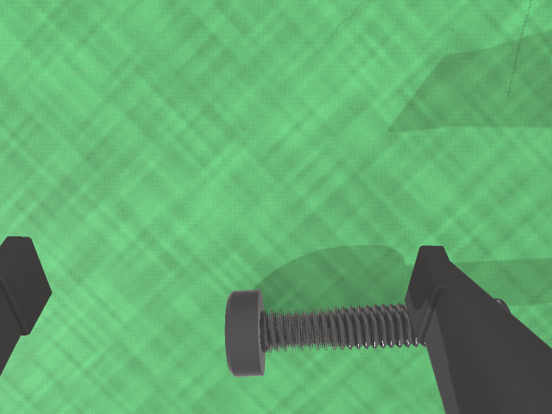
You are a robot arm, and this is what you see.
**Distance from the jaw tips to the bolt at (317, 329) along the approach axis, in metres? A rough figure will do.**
0.02 metres.

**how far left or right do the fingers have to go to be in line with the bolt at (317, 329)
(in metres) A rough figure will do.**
0.03 metres right.

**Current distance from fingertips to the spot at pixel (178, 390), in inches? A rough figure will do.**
4 inches.

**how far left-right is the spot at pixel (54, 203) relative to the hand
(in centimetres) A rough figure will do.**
7 centimetres left.

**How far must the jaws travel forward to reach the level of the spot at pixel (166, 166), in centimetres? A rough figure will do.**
7 centimetres.

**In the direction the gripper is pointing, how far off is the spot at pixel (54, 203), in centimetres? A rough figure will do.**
6 centimetres.

